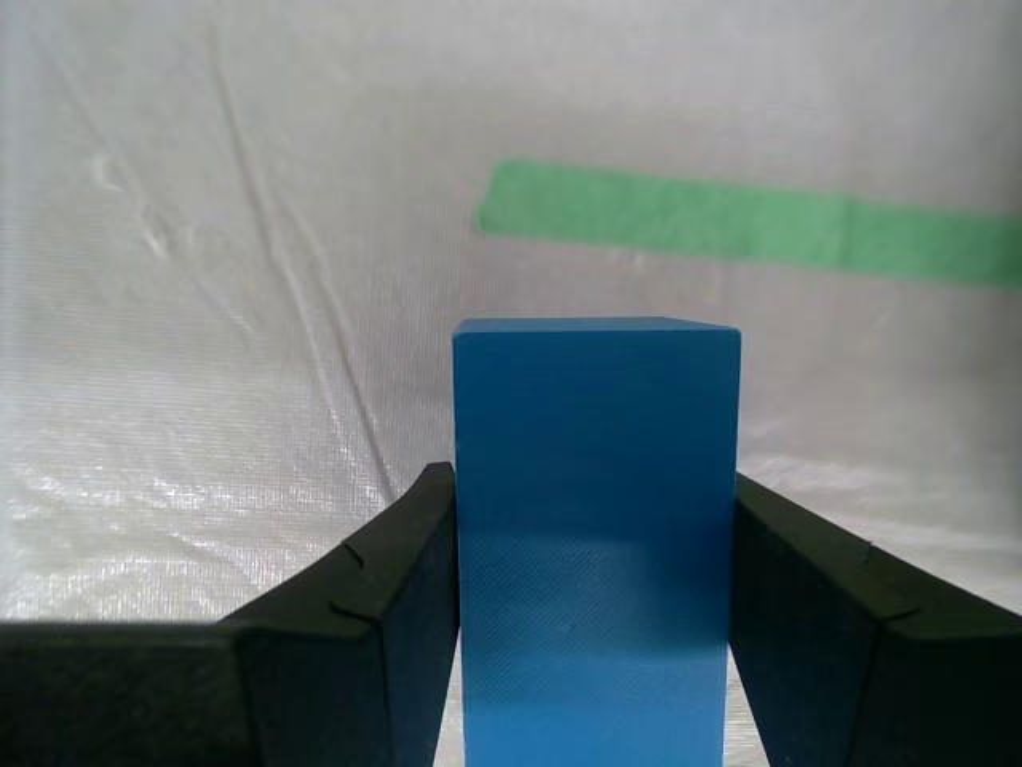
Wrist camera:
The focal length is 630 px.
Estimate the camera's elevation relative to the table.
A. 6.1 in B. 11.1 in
A
